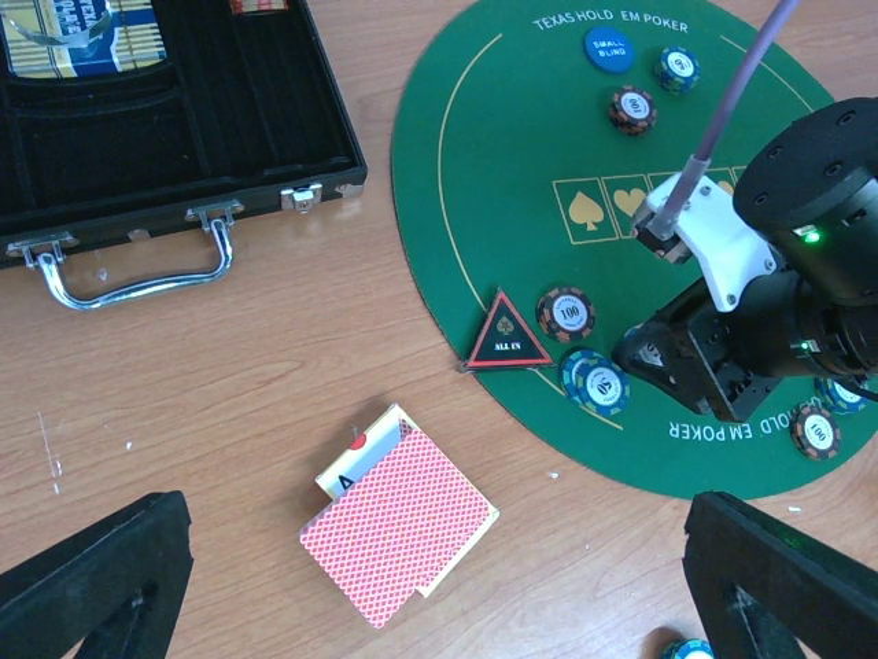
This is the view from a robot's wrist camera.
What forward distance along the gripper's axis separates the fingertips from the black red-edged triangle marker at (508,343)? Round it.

Still 26 cm.

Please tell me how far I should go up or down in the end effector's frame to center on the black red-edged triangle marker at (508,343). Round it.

Go 9 cm down.

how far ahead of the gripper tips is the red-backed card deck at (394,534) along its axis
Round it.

Around 15 cm forward.

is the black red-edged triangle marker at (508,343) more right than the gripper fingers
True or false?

True.

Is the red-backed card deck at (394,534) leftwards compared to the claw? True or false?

True.

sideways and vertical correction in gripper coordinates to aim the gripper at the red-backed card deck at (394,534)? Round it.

It's 2 cm left and 15 cm down in the gripper's frame.

